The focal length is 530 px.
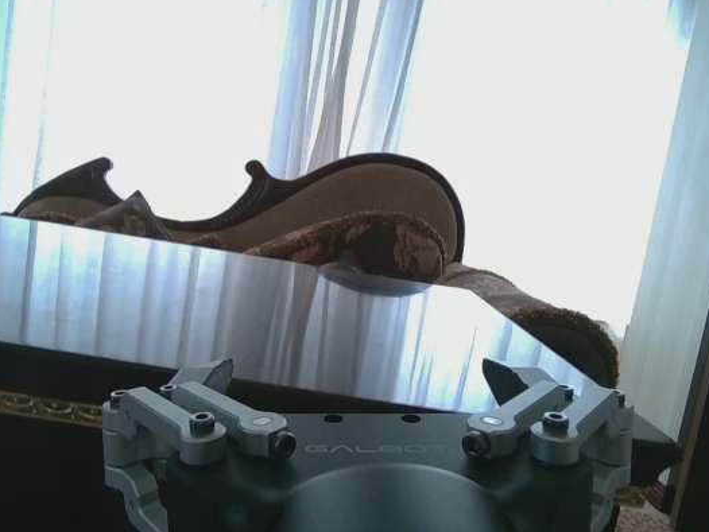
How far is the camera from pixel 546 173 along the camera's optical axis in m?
2.557

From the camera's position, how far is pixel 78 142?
2389 millimetres

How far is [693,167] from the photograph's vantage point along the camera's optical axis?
192.6cm

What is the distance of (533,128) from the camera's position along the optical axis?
8.299ft

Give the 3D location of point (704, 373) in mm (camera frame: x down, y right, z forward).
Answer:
(341, 1108, 1716)

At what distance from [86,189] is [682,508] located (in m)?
2.277

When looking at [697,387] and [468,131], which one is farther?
[468,131]

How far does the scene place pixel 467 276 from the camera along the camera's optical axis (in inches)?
63.19

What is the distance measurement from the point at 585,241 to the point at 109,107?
7.763ft

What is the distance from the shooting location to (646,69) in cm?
253.7

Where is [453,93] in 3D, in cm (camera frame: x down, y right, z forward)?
(-82.1, 47.0, 249.7)

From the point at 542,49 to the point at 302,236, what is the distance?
63.72 inches

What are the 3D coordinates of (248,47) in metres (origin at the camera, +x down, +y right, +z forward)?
(-1.011, -0.489, 2.384)

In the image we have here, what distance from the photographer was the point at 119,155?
2395mm

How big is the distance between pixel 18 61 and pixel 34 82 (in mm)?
120

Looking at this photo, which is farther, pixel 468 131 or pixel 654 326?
pixel 468 131

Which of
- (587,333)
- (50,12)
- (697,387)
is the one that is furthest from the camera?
(50,12)

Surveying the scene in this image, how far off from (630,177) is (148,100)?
2.335m

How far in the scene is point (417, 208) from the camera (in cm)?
188.0

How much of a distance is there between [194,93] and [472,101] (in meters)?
1.308

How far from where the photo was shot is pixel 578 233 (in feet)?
8.576

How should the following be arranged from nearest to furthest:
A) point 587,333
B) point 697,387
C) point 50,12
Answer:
point 587,333, point 697,387, point 50,12

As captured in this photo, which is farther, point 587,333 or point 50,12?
point 50,12
